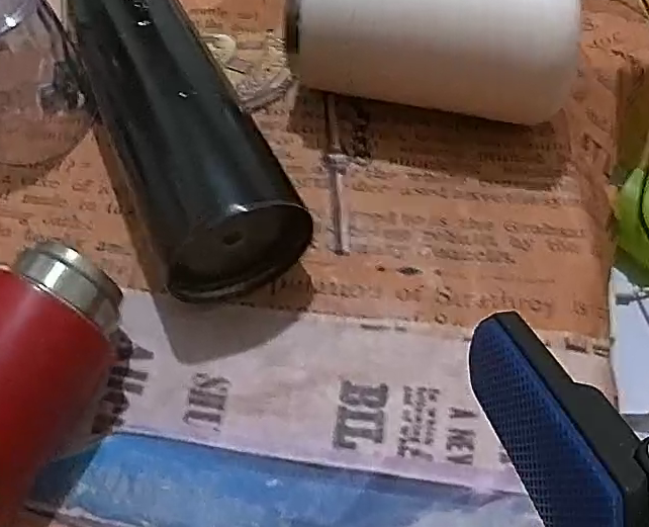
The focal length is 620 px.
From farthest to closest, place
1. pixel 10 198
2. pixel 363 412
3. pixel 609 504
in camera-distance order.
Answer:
pixel 10 198 → pixel 363 412 → pixel 609 504

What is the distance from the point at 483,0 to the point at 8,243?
256 millimetres

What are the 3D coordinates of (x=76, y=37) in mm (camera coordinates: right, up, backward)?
(-134, 122, -306)

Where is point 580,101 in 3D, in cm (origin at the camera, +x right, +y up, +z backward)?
(16.2, 9.1, -35.7)

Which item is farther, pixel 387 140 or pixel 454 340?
pixel 387 140

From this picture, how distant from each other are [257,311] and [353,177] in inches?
3.29

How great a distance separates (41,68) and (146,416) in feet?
0.59

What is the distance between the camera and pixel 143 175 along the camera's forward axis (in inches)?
9.69

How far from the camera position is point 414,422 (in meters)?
0.24

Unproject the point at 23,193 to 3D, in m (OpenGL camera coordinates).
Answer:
(-0.157, 0.033, -0.300)

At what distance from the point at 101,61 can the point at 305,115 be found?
0.362 feet

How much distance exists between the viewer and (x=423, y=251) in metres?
0.28

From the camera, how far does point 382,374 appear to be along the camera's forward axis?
0.26 meters

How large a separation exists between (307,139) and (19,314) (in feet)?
0.57

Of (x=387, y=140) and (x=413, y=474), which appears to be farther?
(x=387, y=140)

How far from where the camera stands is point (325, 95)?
332mm

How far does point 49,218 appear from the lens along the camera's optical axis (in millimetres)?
292

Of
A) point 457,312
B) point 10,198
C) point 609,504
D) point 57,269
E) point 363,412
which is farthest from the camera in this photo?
point 10,198

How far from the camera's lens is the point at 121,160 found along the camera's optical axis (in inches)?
10.35

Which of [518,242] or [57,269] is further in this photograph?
[518,242]

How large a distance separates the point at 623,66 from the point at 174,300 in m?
0.35

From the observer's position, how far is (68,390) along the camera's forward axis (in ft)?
0.69

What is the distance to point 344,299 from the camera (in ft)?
0.89
